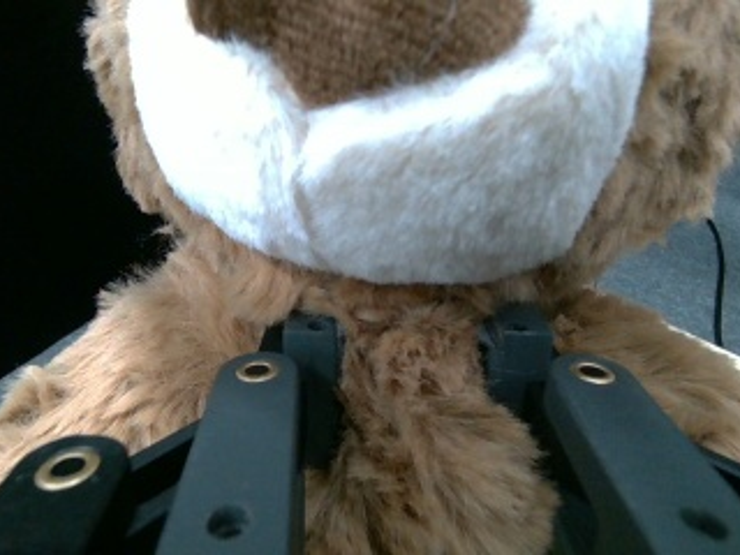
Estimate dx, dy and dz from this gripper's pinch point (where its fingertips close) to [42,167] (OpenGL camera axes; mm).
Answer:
(-642, 220, -839)

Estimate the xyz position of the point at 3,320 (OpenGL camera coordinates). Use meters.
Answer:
(-0.774, -0.090, -1.031)

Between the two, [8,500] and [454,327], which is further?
[454,327]

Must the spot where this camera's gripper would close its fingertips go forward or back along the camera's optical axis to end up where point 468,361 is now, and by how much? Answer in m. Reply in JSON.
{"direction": "back", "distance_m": 0.026}

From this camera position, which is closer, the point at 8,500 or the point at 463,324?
the point at 8,500

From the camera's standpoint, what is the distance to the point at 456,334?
8.9 cm

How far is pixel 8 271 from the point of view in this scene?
99.5cm

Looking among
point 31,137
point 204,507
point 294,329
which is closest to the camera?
point 204,507

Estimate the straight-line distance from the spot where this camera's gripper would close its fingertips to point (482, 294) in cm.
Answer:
2.6

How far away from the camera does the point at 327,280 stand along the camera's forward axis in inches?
3.58

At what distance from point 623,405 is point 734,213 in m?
1.582

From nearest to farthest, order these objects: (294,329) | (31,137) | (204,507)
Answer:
(204,507), (294,329), (31,137)

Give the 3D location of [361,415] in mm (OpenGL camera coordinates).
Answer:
(-1, -22, -82)

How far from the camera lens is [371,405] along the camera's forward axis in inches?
3.25

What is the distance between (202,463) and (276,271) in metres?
0.041

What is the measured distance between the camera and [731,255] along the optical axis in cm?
124.3

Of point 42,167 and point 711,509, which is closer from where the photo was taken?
point 711,509

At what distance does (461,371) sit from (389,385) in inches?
0.49

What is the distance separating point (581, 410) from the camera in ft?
0.229

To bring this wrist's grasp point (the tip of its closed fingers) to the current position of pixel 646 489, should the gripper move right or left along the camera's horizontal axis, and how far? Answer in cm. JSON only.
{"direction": "right", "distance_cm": 2.5}

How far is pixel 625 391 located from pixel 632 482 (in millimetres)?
20

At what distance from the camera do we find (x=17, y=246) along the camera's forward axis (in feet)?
3.232

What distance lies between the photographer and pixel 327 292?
0.091 m

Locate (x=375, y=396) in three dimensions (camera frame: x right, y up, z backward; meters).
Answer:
(0.001, -0.020, -0.083)

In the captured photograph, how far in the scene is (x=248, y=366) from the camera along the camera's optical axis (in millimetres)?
79

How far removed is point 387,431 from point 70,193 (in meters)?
1.136
